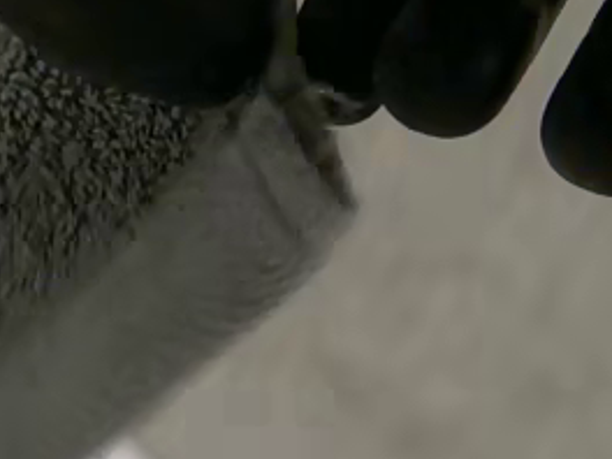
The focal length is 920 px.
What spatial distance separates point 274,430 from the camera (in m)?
0.714

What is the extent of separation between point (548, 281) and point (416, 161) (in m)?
0.132

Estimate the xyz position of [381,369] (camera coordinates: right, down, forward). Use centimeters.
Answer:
(5.8, 10.6, 69.8)

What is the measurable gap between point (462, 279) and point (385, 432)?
13.0 cm

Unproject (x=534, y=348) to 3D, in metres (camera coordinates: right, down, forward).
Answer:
(0.169, 0.088, 0.676)

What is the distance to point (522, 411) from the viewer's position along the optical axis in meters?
0.679

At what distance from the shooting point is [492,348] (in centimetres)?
68.2

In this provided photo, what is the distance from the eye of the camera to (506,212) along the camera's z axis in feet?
2.219

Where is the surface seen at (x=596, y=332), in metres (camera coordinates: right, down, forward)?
(0.213, 0.075, 0.667)

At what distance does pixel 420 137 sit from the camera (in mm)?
686

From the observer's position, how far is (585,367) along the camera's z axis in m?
0.669

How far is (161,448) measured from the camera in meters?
0.731

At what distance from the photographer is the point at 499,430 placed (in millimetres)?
683

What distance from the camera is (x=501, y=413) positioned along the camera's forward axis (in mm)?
682
